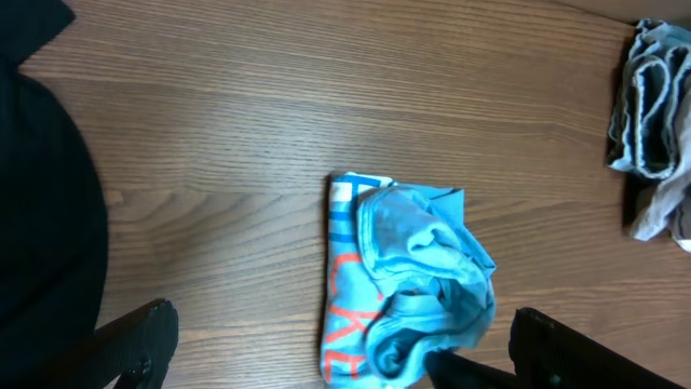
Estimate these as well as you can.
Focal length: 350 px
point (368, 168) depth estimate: 36.7 cm
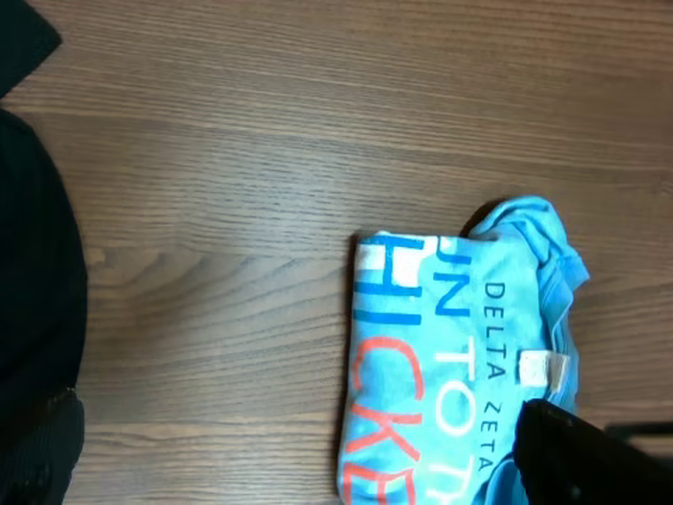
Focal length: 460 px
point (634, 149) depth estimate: 43.8 cm
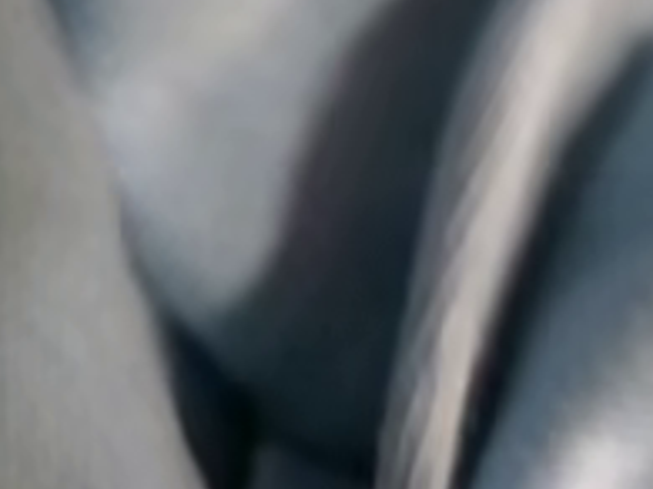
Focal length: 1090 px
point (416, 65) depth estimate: 8.9 cm
